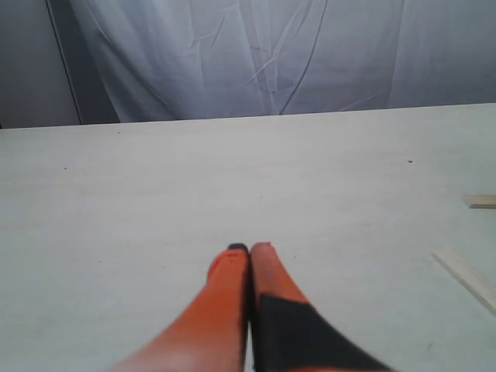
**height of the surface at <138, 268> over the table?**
0.0 centimetres

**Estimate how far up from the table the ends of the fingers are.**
18.1 centimetres

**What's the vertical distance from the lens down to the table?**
26.9 centimetres

